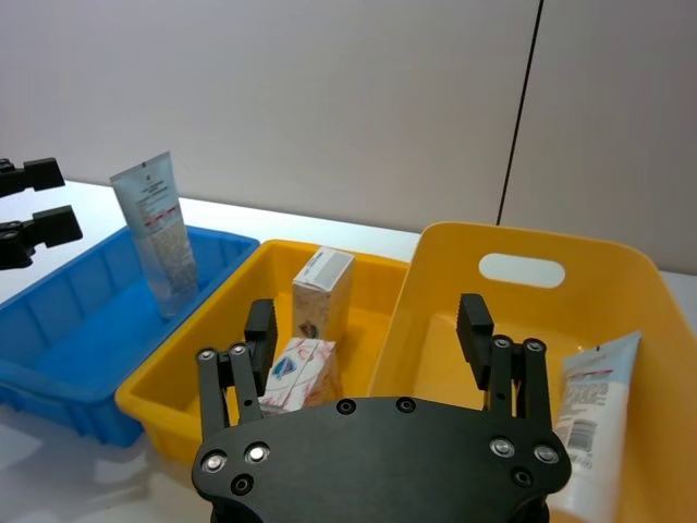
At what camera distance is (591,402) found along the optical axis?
317 mm

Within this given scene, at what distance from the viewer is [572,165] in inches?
20.12

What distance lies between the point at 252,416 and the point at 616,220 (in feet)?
1.812

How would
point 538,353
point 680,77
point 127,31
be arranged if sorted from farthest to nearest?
point 127,31, point 680,77, point 538,353

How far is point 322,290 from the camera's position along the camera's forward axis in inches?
14.02

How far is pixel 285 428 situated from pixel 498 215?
1.723ft

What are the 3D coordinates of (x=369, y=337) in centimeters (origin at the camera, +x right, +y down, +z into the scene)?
(2.0, 8.1, 45.1)

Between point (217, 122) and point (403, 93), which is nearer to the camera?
point (403, 93)

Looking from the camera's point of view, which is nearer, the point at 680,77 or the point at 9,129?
the point at 680,77

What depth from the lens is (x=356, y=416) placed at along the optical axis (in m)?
0.118

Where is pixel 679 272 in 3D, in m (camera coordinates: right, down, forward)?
(0.423, 0.017, 0.545)

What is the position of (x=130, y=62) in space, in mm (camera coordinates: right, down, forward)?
(-304, -272, 583)

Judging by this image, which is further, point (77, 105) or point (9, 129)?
point (9, 129)

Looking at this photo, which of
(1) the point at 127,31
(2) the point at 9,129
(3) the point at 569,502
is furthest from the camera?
(2) the point at 9,129

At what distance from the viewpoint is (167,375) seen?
0.344 meters

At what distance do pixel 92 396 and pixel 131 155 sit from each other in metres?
0.488

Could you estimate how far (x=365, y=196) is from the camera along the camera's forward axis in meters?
0.613

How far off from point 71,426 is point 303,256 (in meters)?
0.260

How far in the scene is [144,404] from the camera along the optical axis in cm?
30.1

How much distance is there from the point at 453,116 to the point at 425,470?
478 millimetres

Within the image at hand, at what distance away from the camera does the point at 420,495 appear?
97 millimetres

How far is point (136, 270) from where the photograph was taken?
20.72 inches

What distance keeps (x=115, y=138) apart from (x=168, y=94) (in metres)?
0.143
